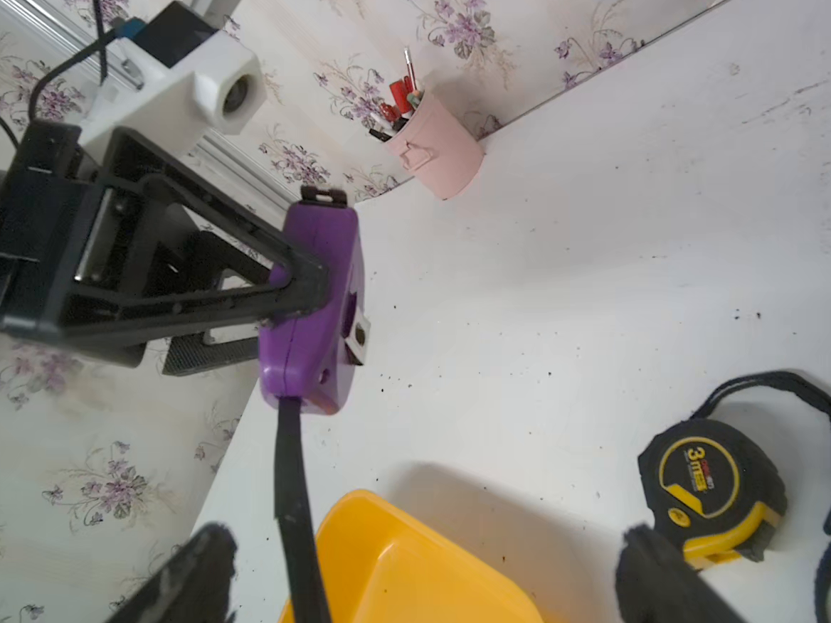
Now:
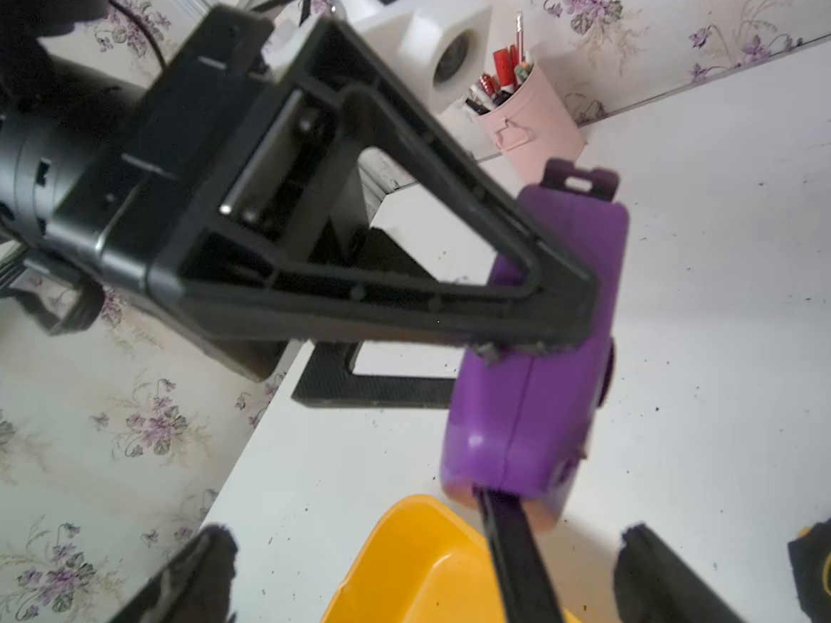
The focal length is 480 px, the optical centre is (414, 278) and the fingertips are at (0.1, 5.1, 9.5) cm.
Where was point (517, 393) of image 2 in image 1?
[288, 339]
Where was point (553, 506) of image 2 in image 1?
[323, 395]
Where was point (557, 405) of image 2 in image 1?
[312, 339]
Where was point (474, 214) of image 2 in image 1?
[247, 241]
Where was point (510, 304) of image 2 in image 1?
[276, 292]
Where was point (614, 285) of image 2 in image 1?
[344, 268]
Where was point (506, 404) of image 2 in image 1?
[282, 346]
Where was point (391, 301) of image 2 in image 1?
[200, 308]
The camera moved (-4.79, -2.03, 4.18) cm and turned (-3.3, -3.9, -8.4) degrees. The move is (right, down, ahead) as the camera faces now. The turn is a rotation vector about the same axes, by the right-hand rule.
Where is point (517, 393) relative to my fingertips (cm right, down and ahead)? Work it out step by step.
In image 1: (288, 339)
Lens distortion: small
Without the rotation = (288, 339) rotated by (3.3, 3.9, 8.4) degrees = (317, 294)
Disparity in x = 317 - 517 = -200 px
Pixels from centre = 317 - 414 = -97 px
Depth = (focal length · move right - pixels from centre · move ahead) / disparity = (480 · (-4.79) - (-97) · 4.18) / (-200) = (-2299.2 - (-405.46)) / (-200) = -1893.74 / (-200) = 9.5 cm
Right of the camera ≈ 2.0 cm
Down from the camera ≈ 2.1 cm
Offset = (right, down, depth) - fingertips = (2.0, 2.1, 9.5) - (0.1, 5.1, 9.5) = (1.9, -3.0, 0.0) cm
Between the fingers? no
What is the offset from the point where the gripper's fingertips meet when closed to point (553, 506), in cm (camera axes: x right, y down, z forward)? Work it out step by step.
In image 1: (323, 395)
Lens distortion: small
Without the rotation = (323, 395) rotated by (3.3, 3.9, 8.4) degrees = (344, 353)
Disparity in x = 344 - 553 = -209 px
Pixels from centre = 344 - 414 = -70 px
Depth = (focal length · move right - pixels from centre · move ahead) / disparity = (480 · (-4.79) - (-70) · 4.18) / (-209) = (-2299.2 - (-292.6)) / (-209) = -2006.6 / (-209) = 9.6 cm
Right of the camera ≈ 2.8 cm
Down from the camera ≈ 4.3 cm
Offset = (right, down, depth) - fingertips = (2.8, 4.3, 9.6) - (0.1, 5.1, 9.5) = (2.7, -0.8, 0.1) cm
Between the fingers? maybe
